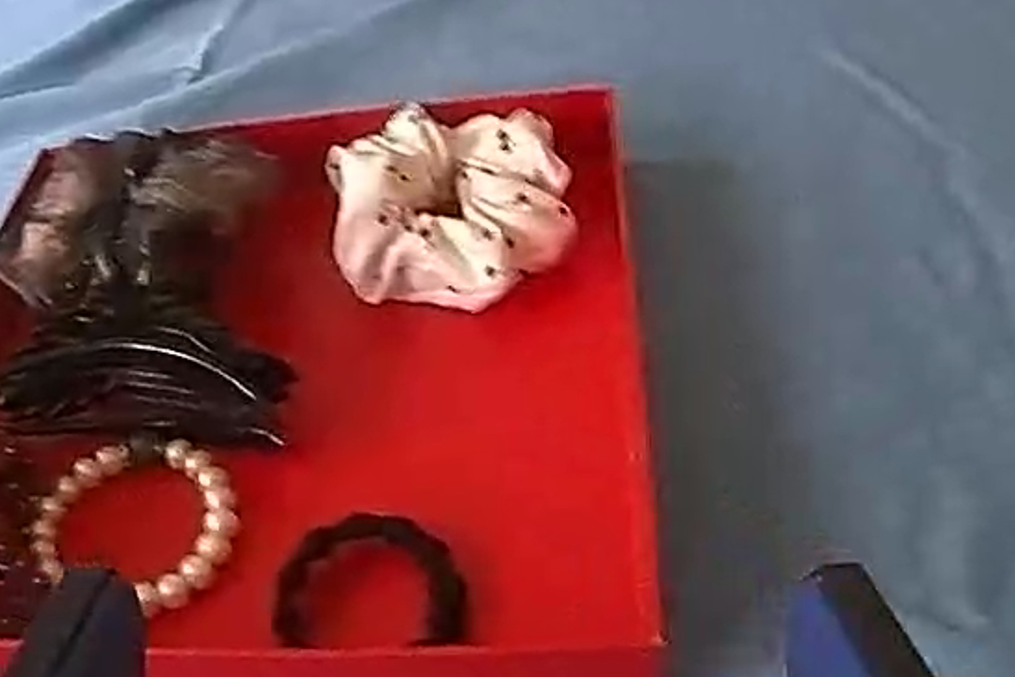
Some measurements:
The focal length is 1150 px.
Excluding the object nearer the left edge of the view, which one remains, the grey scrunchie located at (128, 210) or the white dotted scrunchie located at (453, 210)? The white dotted scrunchie
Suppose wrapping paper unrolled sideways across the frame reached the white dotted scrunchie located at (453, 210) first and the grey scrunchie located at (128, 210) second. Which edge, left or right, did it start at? Right
